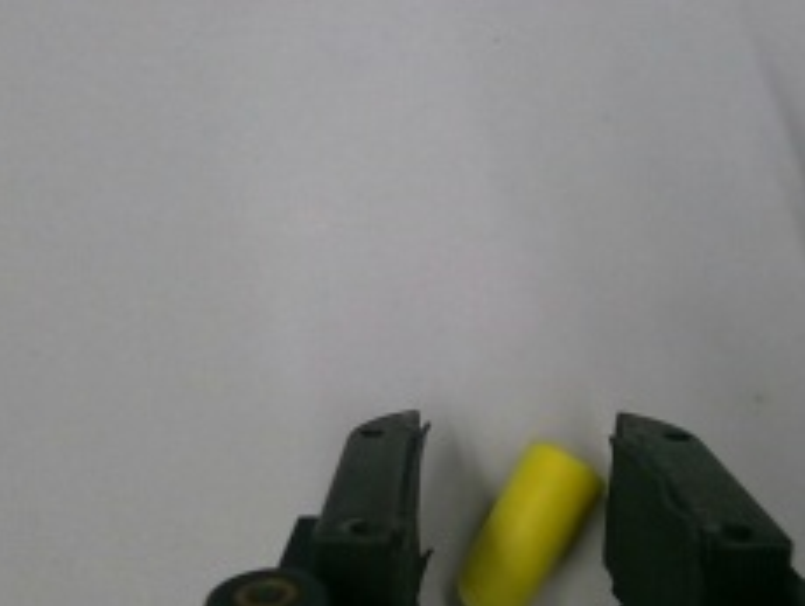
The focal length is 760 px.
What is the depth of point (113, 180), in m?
0.12
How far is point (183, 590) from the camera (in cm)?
11.1
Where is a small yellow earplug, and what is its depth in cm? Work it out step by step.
Position in the image: (551, 492)
Edges: (491, 516), (557, 555)
Size in pixels = √((557 − 491)² + (555 − 516)²) = 77 px
True size ≈ 1.0 cm
Distance from the camera = focal length × true size / size in pixels = 760 × 1.0 / 77 = 9.9 cm
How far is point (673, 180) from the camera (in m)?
0.12
